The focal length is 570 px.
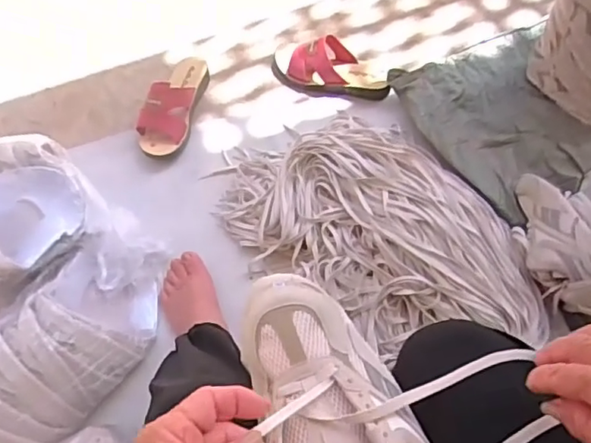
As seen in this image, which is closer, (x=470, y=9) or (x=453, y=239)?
(x=453, y=239)

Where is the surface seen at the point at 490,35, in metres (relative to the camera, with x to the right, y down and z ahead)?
(0.387, -0.370, 1.123)

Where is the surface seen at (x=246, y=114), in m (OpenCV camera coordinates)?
(-0.091, -0.202, 1.063)

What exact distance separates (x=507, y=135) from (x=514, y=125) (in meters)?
0.051

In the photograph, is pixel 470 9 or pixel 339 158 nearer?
pixel 339 158

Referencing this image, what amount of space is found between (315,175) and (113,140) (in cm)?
38.3

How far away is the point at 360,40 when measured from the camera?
1147mm

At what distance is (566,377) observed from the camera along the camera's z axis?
0.340 m

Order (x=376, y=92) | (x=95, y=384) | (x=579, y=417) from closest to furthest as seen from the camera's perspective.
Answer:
(x=579, y=417) → (x=95, y=384) → (x=376, y=92)

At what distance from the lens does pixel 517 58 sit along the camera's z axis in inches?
42.30

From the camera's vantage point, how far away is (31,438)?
2.316 feet

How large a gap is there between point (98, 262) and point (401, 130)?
0.553 meters

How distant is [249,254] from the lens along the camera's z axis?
0.902 meters

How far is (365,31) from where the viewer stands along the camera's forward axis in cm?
116.2

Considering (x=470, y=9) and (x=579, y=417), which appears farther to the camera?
(x=470, y=9)

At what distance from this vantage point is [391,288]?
2.642 ft

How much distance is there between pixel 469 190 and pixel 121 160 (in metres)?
0.599

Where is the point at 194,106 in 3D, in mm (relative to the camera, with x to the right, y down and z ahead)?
(-190, -217, 1066)

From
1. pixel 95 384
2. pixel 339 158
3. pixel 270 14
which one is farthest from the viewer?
pixel 270 14

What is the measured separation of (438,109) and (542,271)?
0.352 meters

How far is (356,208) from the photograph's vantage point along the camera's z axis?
854 mm

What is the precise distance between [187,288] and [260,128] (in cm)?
35.2

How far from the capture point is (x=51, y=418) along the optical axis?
2.356 feet
